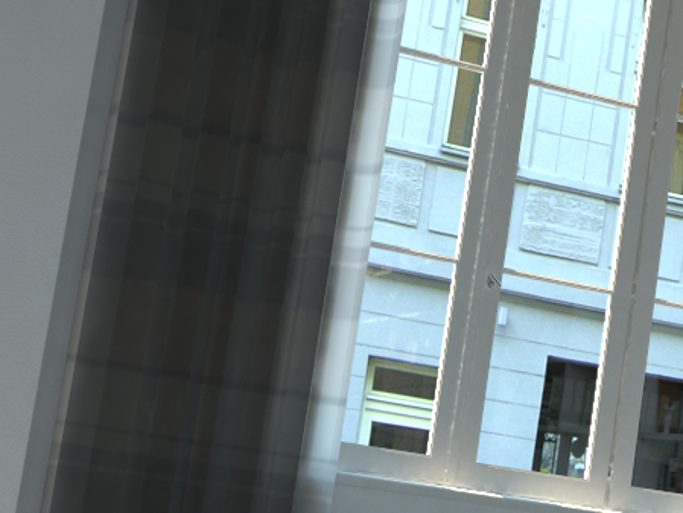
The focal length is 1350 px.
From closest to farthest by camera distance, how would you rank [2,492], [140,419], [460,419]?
1. [2,492]
2. [140,419]
3. [460,419]

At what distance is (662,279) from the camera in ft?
14.2

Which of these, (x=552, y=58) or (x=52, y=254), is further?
(x=552, y=58)

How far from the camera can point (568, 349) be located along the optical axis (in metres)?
4.21

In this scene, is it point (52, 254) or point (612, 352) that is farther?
point (612, 352)

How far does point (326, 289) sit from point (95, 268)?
25.0 inches

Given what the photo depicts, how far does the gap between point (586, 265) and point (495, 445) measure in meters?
0.64

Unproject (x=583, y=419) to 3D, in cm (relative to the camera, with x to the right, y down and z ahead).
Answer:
(76, 51, 420)

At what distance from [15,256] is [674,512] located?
220cm

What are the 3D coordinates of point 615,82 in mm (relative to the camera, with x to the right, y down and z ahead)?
(877, -554, 4339)

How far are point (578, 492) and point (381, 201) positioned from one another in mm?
1096

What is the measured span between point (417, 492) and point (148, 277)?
1.01 m

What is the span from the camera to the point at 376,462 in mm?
3983

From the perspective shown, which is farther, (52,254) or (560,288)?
(560,288)

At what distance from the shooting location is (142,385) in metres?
3.69

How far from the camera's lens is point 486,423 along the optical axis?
410 centimetres

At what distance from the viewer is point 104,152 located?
364 cm

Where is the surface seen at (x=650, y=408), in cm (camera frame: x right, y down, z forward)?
(98, 48, 428)

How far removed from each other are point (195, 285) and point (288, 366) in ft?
1.21

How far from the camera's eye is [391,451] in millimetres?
4002

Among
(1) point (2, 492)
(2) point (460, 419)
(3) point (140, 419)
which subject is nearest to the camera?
(1) point (2, 492)

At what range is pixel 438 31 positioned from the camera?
13.7 feet

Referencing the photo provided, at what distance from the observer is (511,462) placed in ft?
13.5
